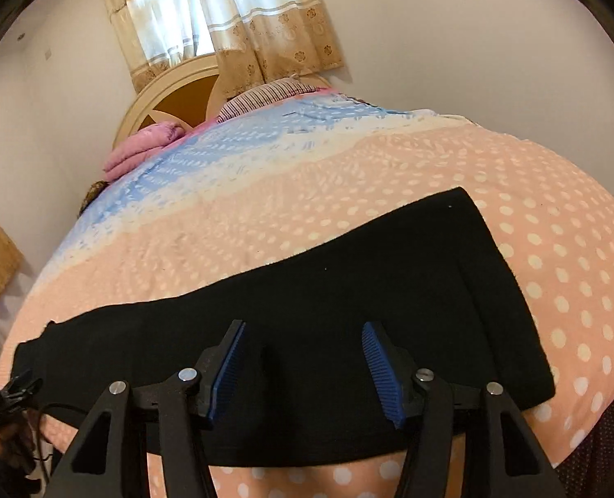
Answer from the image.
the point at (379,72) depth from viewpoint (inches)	59.7
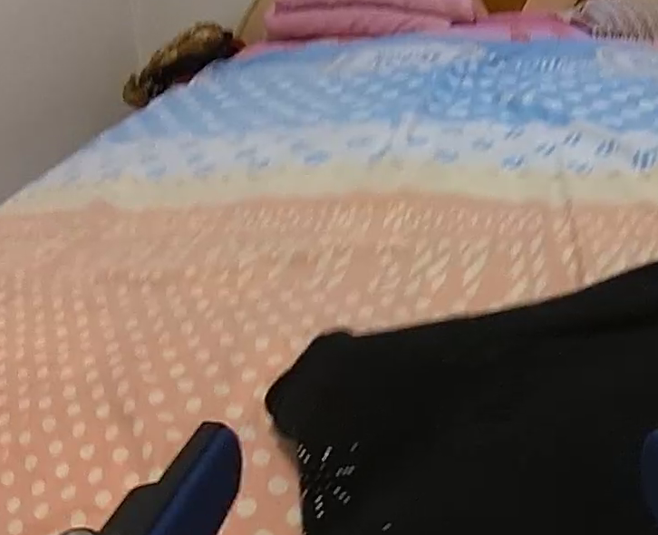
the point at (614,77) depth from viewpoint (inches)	33.9
